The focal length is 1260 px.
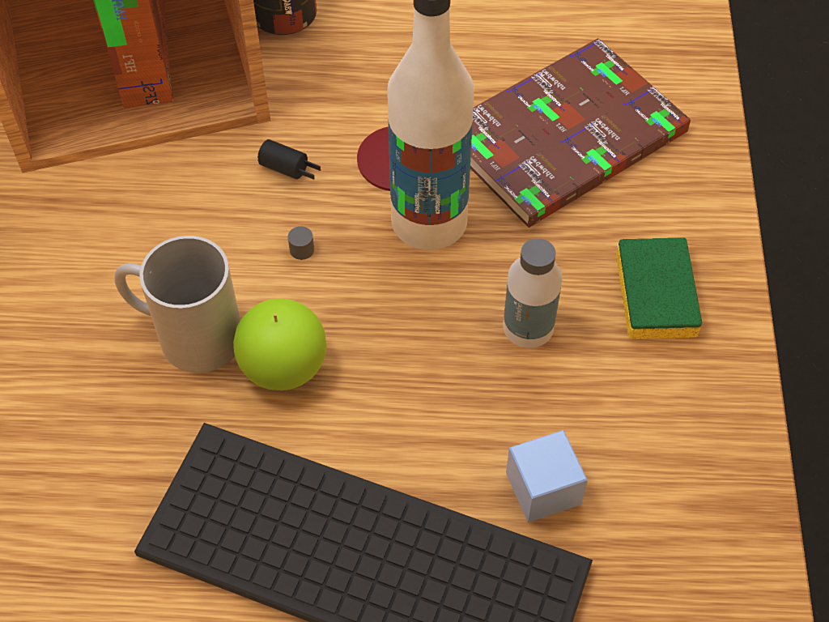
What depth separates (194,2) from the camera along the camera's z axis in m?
1.405

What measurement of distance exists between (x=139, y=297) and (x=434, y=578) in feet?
1.316

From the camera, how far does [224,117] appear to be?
51.56 inches

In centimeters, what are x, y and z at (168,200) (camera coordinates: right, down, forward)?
(-24.7, -11.1, 126.6)

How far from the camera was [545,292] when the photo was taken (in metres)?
1.098

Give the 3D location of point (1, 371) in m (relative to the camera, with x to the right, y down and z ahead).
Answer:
(-0.380, 0.055, 1.156)

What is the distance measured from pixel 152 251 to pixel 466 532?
0.364 meters

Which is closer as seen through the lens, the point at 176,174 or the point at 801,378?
the point at 176,174

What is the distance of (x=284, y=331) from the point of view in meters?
1.090

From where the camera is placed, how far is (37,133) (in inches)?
51.10

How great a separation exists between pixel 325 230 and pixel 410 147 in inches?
6.74

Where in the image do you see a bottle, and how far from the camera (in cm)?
(533,295), 109.8 cm

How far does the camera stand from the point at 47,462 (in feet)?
3.622

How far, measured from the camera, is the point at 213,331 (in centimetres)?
110.8

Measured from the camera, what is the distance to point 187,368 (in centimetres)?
115.0

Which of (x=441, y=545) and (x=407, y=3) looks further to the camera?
(x=407, y=3)

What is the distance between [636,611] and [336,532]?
0.837 ft

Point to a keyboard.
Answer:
(347, 544)

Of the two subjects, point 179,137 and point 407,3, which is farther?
point 407,3
